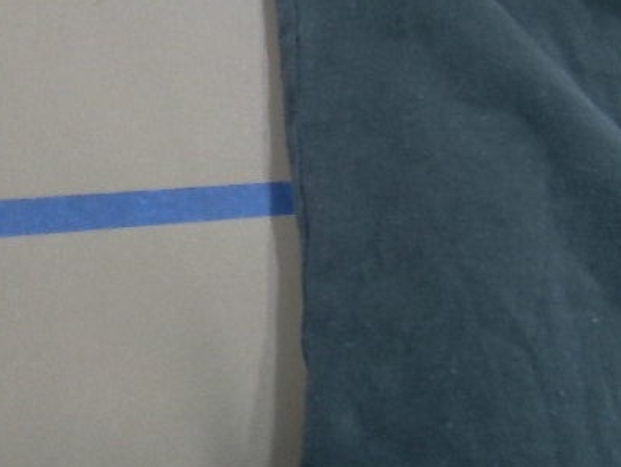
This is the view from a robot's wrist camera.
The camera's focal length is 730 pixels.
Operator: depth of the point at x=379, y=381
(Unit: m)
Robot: The point at x=379, y=381 sits 0.168 metres from the camera.
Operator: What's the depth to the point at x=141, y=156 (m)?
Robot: The estimated depth of the point at x=141, y=156 from the camera is 0.185 metres.
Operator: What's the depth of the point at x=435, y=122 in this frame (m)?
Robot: From where the picture was taken, the point at x=435, y=122 is about 0.191 metres away.
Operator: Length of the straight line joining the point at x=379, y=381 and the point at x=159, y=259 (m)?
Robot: The point at x=379, y=381 and the point at x=159, y=259 are 0.059 metres apart.
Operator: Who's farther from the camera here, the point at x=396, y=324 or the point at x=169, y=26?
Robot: Comparing the point at x=169, y=26 and the point at x=396, y=324, the more distant object is the point at x=169, y=26.
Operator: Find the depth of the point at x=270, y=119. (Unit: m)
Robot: Measured from the camera, the point at x=270, y=119 is 0.194 metres away.
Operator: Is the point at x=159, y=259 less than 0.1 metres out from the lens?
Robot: no
